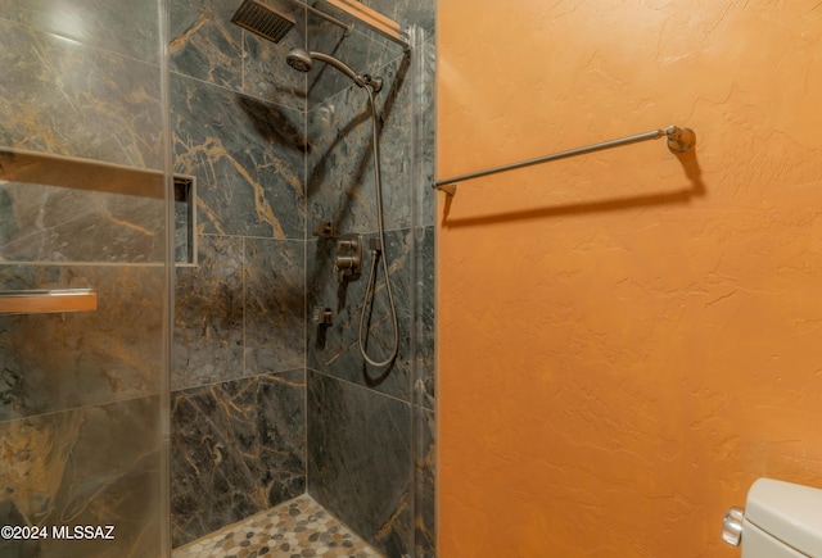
Input: ok so pixel <654, 272> and the shower valve handle at <348, 258>, which one is further away from the camera in this shot
Return JSON.
Output: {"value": "shower valve handle at <348, 258>"}
Input: distance camera the handheld shower head at <308, 58>
In centimeters, please. Roughly is fine. Return JSON.
Output: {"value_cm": 146}
Input: Can you tell how far the flexible shower hose is from the camera (centimeters)? Roughly is fine. Return JSON.
Output: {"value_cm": 156}
Input: which of pixel <672, 375> and pixel <534, 393> does the camera see from farther away
Return JSON.
Output: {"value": "pixel <534, 393>"}
